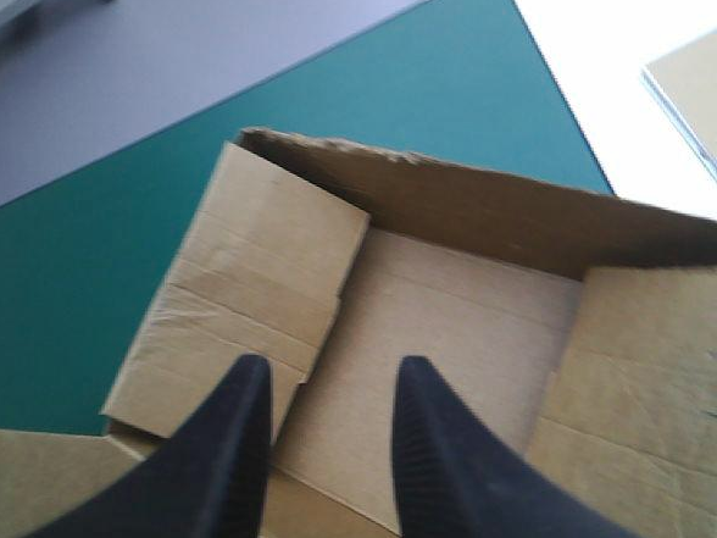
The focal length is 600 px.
Between the tray at <449, 316> and the pale flat sheet at <687, 92>, which sits closer to the tool tip?
the tray
